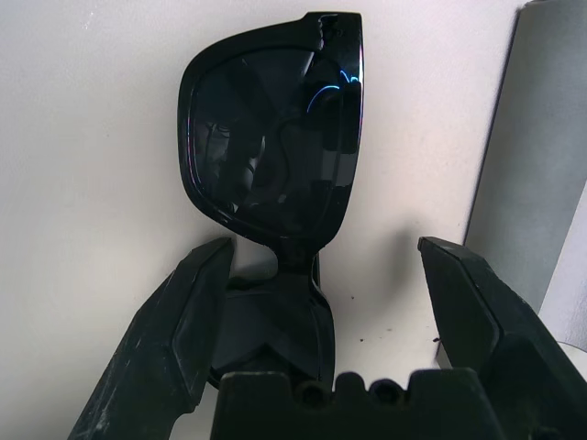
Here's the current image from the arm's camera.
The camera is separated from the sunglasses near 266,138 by 104 mm.
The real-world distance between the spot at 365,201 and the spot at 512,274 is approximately 60 mm.
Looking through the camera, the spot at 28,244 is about 113 mm away.
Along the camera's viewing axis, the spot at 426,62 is 118 mm out.
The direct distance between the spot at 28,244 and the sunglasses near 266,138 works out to 83 mm.
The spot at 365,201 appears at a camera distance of 133 mm.
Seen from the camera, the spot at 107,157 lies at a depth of 108 mm.
